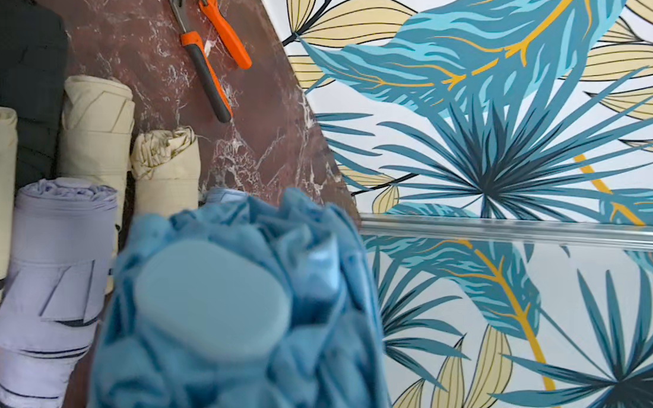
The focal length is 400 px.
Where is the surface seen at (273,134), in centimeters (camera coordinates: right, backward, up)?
(-8.5, -61.5, 10.2)

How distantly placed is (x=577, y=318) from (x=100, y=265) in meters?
0.872

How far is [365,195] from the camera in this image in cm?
101.3

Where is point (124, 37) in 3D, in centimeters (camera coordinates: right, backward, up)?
(-19.2, -33.8, 14.9)

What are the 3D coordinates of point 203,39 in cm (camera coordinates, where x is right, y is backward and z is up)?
(-14.9, -44.6, 18.6)

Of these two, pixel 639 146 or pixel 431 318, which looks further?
pixel 431 318

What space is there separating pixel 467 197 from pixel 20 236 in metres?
0.871

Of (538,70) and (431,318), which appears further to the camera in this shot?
(431,318)

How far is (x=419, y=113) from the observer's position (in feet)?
2.499

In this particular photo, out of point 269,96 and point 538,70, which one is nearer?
point 269,96

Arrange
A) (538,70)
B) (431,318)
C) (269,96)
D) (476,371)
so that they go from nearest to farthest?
1. (269,96)
2. (538,70)
3. (476,371)
4. (431,318)

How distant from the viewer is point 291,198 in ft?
0.283

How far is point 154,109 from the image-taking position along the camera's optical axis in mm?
378

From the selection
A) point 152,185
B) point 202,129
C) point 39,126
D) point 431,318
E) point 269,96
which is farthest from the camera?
point 431,318

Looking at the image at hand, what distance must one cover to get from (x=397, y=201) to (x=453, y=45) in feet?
1.411

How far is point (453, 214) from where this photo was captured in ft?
3.294

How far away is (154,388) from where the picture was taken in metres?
0.064

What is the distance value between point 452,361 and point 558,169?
0.392 meters

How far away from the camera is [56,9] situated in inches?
10.70

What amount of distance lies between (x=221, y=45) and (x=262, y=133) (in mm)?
144

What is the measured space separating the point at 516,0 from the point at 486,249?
0.546 meters

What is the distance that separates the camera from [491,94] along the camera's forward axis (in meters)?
0.705

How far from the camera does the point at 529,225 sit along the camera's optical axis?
964mm
